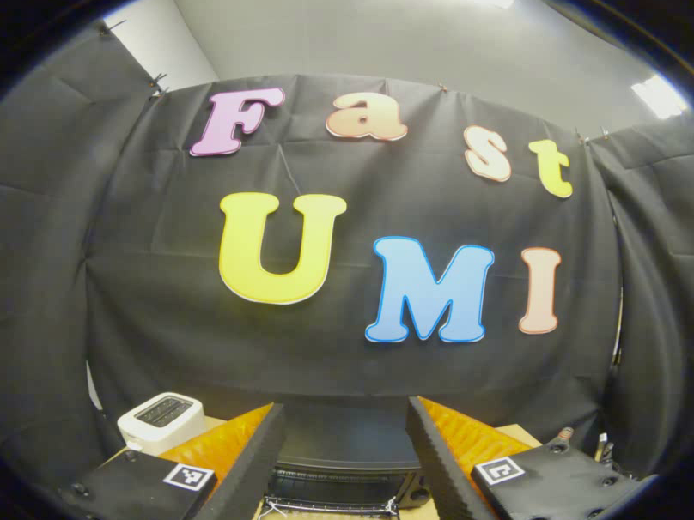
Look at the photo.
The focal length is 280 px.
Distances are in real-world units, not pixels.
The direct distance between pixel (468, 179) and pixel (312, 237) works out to 51.6cm.
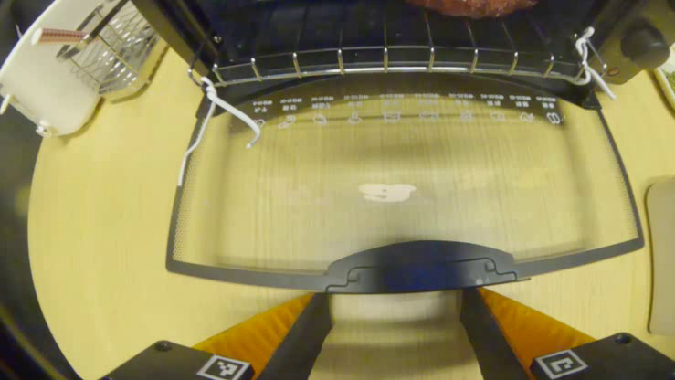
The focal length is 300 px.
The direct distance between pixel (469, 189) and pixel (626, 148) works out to 15.9cm.
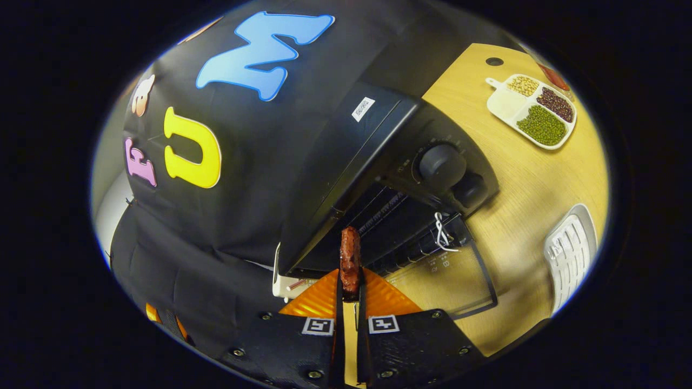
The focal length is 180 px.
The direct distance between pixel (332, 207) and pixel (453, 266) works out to 17.7cm.
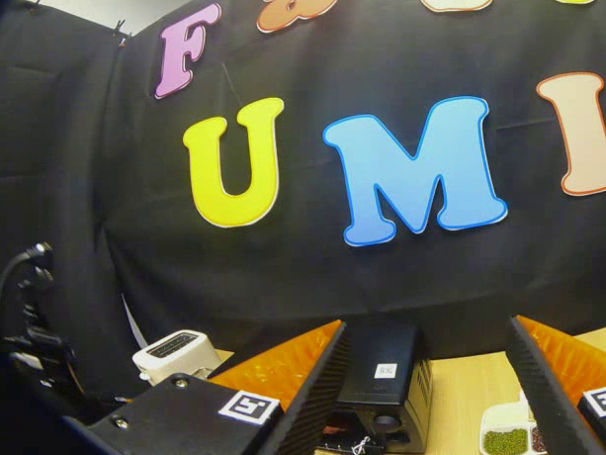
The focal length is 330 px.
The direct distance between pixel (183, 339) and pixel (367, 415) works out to 55.7cm.
